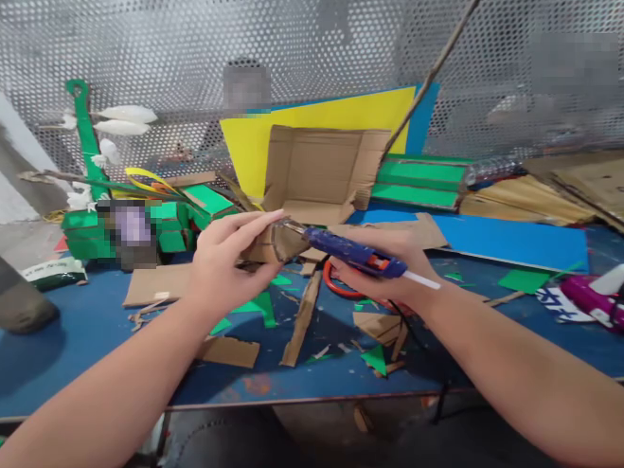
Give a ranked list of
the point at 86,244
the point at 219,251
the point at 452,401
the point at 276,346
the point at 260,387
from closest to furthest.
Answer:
1. the point at 219,251
2. the point at 260,387
3. the point at 276,346
4. the point at 86,244
5. the point at 452,401

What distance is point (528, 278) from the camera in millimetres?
500

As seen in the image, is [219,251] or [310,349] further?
[310,349]

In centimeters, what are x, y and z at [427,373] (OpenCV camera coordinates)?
(12.5, 21.0, 33.8)

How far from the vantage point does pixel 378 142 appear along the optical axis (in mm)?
626

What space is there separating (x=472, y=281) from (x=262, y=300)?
323 mm

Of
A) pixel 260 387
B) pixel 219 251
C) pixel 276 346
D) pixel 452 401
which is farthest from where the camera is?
pixel 452 401

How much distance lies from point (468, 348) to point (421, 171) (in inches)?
17.66

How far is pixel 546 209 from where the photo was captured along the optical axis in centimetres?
67.5

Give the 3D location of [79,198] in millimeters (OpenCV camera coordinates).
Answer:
(-413, -84, 479)

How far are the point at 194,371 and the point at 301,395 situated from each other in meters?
0.131

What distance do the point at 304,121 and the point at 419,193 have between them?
30.1cm

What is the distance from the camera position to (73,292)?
1.440 feet

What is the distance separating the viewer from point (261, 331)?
1.247 ft

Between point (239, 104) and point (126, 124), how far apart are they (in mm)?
818

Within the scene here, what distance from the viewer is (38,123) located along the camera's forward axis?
53.7cm

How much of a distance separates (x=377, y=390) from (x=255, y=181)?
1.782 feet

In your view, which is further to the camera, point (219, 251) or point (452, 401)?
point (452, 401)

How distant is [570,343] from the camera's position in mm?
409

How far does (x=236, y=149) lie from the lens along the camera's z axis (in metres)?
0.640

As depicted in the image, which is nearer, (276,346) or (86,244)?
(276,346)

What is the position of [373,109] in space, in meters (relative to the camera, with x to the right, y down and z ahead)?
(0.109, -0.318, 0.652)

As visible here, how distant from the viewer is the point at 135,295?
0.424 meters
